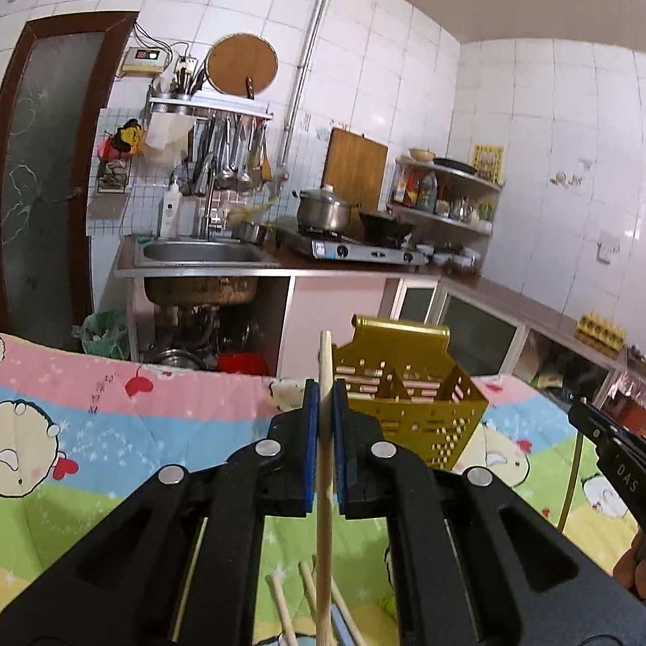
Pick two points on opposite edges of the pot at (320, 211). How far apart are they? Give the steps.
Real size ≈ 26.7 cm
Opposite edges: (297, 215), (355, 204)
Size in pixels = √((355 − 297)² + (215 − 204)²) = 59 px
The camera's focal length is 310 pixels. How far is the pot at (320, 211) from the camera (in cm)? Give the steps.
Depth = focal length × real size ÷ size in pixels = 310 × 26.7 ÷ 59 = 140.3 cm
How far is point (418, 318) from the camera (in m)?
1.651
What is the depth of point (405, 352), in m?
0.308
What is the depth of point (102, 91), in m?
0.829
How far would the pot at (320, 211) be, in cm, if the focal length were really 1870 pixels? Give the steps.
Depth = focal length × real size ÷ size in pixels = 1870 × 26.7 ÷ 59 = 846.3 cm
